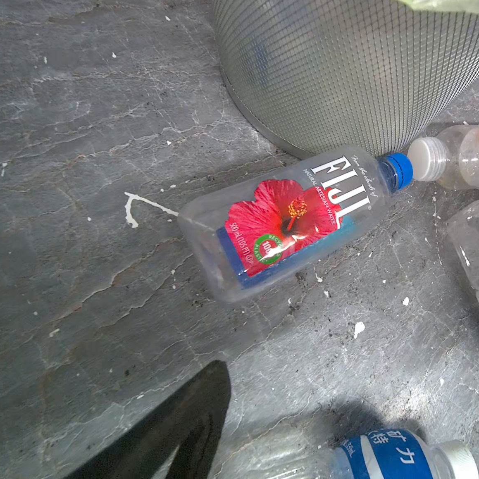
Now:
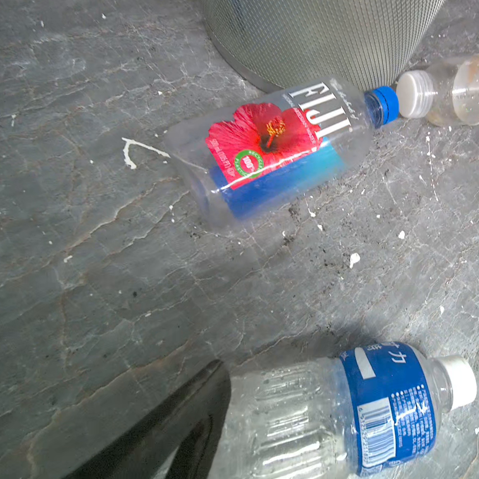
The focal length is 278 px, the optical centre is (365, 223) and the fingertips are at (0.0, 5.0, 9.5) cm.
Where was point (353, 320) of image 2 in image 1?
[355, 397]
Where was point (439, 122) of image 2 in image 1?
[446, 183]
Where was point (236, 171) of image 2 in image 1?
[254, 258]
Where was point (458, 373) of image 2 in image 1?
[462, 469]
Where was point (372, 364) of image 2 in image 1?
[381, 466]
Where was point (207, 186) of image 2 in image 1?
[221, 268]
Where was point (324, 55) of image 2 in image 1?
[346, 123]
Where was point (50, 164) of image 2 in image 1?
[42, 221]
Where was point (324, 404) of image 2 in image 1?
out of view
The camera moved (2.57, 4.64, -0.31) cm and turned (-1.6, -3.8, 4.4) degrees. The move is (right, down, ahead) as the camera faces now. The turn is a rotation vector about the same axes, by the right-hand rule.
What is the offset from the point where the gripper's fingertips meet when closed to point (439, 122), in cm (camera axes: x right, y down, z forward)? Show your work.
Same point in image 1: (446, 183)
Lens distortion: small, but non-square pixels can throw off triangulation
Depth by eye ≈ 29.6 cm
Right of the camera ≈ 7.9 cm
Down from the camera ≈ -10.1 cm
From the fingertips = (right, down, depth) − fingertips = (7.9, -10.1, 29.6) − (0.0, 5.0, 9.5) = (7.9, -15.1, 20.1) cm
If I closed now, would that point be between the fingertips? no
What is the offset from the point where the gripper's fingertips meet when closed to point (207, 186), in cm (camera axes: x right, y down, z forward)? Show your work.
Same point in image 1: (221, 268)
Lens distortion: small
With the camera's turn undone = (221, 268) rotated by (1.6, 3.8, -4.4) degrees = (248, 269)
Shift in y = 269 − 186 = 83 px
Pixels from centre = 269 − 223 = 46 px
Depth = (focal length × move down − pixels from centre × move ahead) ÷ shift = (278 × 4.64 − 46 × (-0.31)) ÷ 83 = (1289.92 − (-14.26)) ÷ 83 = 1304.18 ÷ 83 = 15.7 cm
Right of the camera ≈ -8.9 cm
Down from the camera ≈ -1.9 cm
From the fingertips = (right, down, depth) − fingertips = (-8.9, -1.9, 15.7) − (0.0, 5.0, 9.5) = (-8.9, -6.9, 6.2) cm
If I closed now, would that point be between the fingertips? no
